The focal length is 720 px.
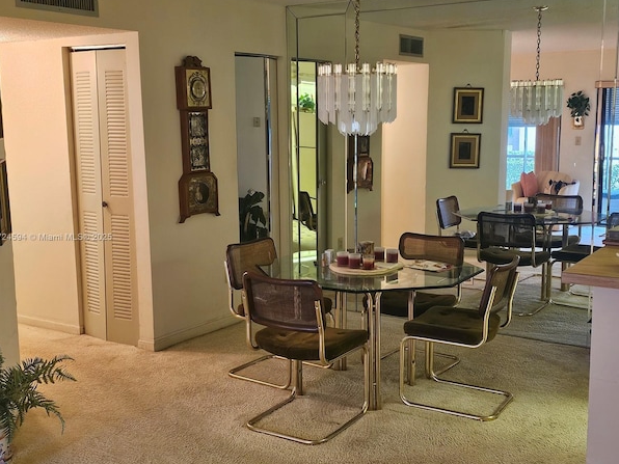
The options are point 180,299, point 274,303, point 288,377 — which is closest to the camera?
point 274,303

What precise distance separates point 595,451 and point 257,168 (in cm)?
360

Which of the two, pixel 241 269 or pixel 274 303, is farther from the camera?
pixel 241 269

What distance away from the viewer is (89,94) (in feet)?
15.9

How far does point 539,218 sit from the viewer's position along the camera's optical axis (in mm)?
4770

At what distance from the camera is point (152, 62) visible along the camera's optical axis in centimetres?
461

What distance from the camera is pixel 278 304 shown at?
3.37m

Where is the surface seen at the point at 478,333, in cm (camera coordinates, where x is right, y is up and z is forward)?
(84, -50, 357)

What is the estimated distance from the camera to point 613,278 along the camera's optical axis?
8.28ft

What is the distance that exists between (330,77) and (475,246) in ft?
5.93

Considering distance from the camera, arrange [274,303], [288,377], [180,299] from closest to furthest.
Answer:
[274,303]
[288,377]
[180,299]

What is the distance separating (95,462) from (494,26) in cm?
368

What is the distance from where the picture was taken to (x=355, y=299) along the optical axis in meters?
5.78

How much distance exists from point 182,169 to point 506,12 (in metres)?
2.41

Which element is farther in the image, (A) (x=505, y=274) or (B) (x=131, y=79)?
(B) (x=131, y=79)

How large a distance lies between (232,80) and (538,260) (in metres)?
2.51

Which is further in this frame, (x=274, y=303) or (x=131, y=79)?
(x=131, y=79)

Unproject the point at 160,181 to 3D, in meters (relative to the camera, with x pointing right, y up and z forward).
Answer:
(-0.98, 0.33, 4.75)

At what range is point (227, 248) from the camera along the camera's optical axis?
4231 millimetres

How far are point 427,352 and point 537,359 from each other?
0.84 meters

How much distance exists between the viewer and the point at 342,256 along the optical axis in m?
3.93

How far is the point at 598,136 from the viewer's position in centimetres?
460

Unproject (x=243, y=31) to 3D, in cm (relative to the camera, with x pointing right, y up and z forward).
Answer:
(-48, 147, 533)
